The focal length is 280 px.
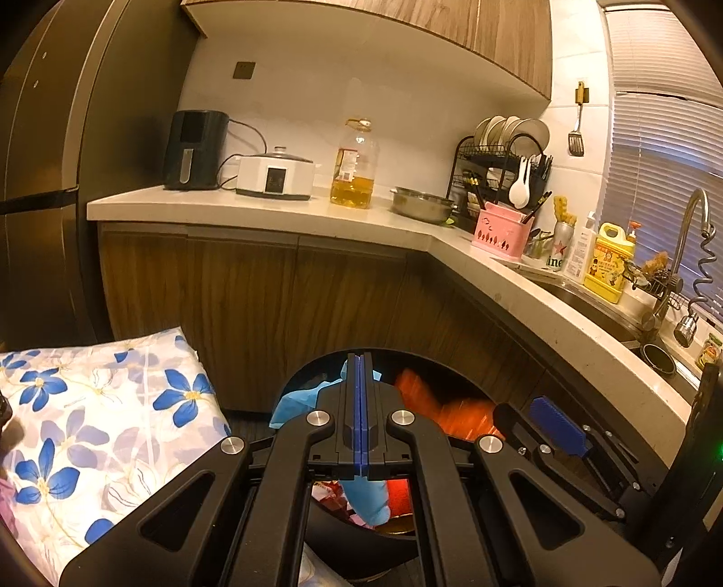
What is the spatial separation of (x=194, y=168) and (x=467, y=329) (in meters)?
0.96

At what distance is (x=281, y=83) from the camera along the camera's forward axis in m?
0.90

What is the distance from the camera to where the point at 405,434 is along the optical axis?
0.07 m

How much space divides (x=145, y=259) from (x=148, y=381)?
1.574ft

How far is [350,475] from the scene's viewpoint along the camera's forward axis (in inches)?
2.69

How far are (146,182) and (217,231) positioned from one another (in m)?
0.56

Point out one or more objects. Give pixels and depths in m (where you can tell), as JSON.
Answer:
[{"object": "blue plastic glove", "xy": [296, 400]}, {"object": "L-shaped counter", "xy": [271, 208], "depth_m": 0.626}, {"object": "folded floral cloth", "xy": [104, 407]}]

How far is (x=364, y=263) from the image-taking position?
28.87 inches

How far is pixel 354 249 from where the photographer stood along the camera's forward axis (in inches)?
28.02

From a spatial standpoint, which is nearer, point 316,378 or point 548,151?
point 316,378

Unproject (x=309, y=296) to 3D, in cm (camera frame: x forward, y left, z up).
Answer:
(73.7, 13.3, -0.3)

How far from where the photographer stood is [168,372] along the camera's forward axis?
11.93 inches

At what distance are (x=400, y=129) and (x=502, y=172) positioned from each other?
0.51 m

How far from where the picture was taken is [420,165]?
3.879ft

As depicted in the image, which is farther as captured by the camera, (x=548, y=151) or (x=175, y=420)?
(x=548, y=151)

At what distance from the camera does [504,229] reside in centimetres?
66.8

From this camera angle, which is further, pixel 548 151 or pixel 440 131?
pixel 440 131

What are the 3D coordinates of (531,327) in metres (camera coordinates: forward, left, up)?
(0.365, -0.260, -0.048)
